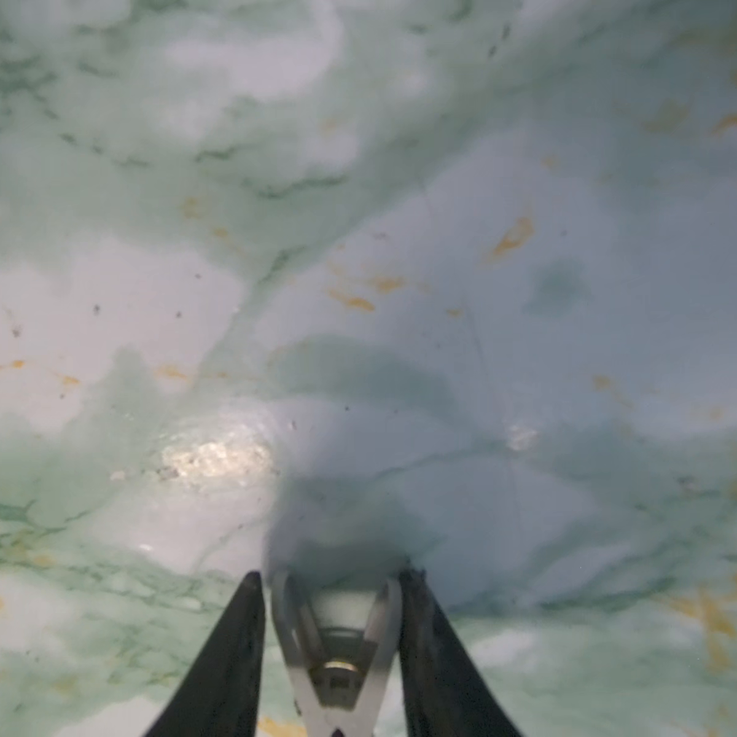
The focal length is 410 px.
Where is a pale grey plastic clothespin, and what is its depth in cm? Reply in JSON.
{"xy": [339, 661], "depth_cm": 9.7}
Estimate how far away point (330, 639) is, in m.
0.104
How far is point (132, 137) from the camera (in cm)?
7.7
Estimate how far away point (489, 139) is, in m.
0.071
